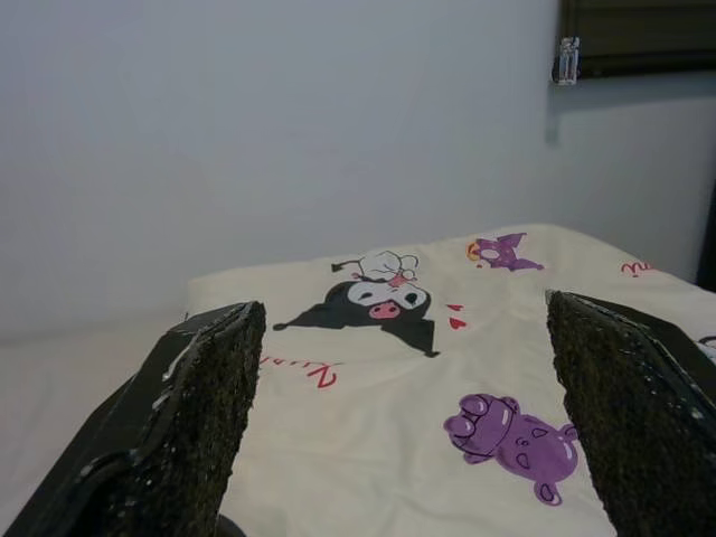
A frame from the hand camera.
The distance between the lens and the spot at x=341, y=37 is 813 millimetres.
Comparing how far the spot at x=455, y=450 and the pale wall @ x=280, y=124 are from the camera, the nearer is the spot at x=455, y=450.
The spot at x=225, y=337 and the spot at x=410, y=470 differ in depth, and the closer of them is the spot at x=225, y=337.
From where the picture was taken, the spot at x=347, y=131 is about 839 millimetres away.
